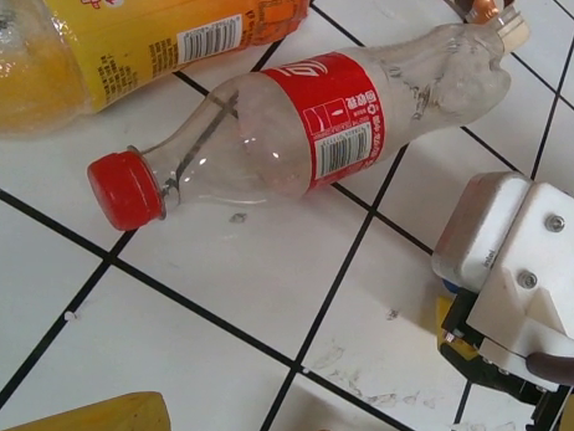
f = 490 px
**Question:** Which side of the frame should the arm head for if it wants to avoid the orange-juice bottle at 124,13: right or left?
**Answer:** right

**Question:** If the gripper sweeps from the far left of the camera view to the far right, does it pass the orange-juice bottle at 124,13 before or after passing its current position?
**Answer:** before

